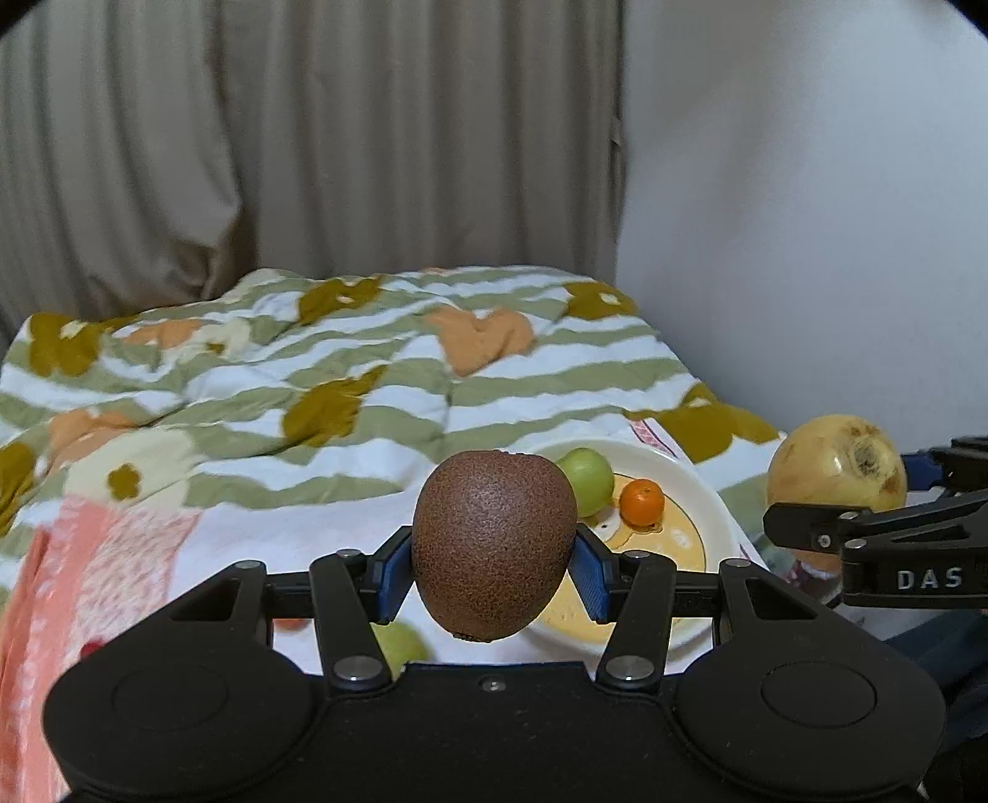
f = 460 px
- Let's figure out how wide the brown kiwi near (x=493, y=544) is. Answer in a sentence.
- The width of the brown kiwi near (x=493, y=544) is 48 mm.
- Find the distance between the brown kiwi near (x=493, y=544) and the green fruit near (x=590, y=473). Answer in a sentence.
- The straight-line distance between the brown kiwi near (x=493, y=544) and the green fruit near (x=590, y=473) is 230 mm.
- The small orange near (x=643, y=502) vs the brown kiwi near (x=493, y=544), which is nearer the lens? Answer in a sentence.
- Weighing the small orange near (x=643, y=502) against the brown kiwi near (x=493, y=544) for camera distance, the nearer is the brown kiwi.
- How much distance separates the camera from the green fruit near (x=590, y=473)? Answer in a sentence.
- Relative to the camera, the green fruit near (x=590, y=473) sits at a depth of 342 mm.
